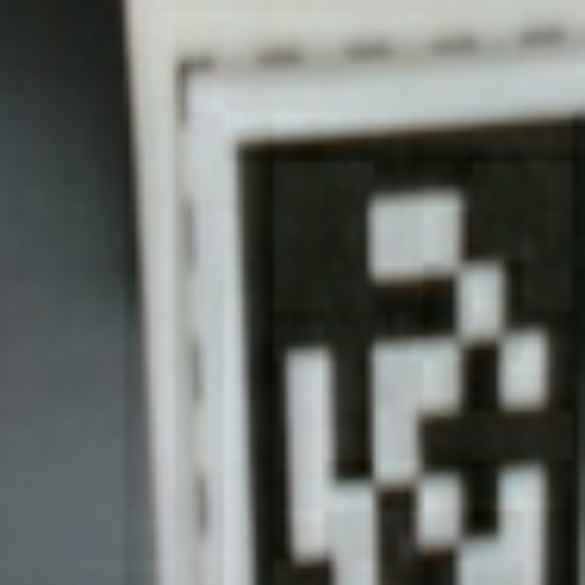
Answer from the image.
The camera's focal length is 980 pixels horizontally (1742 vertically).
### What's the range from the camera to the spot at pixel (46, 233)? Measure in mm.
It's roughly 108 millimetres from the lens.

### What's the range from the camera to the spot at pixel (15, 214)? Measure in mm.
It's roughly 107 millimetres from the lens.

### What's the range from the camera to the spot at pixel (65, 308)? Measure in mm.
It's roughly 110 millimetres from the lens.

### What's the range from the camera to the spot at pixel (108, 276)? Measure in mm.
It's roughly 109 millimetres from the lens.

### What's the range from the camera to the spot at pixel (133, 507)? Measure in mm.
It's roughly 115 millimetres from the lens.

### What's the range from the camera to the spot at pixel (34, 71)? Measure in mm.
It's roughly 104 millimetres from the lens.

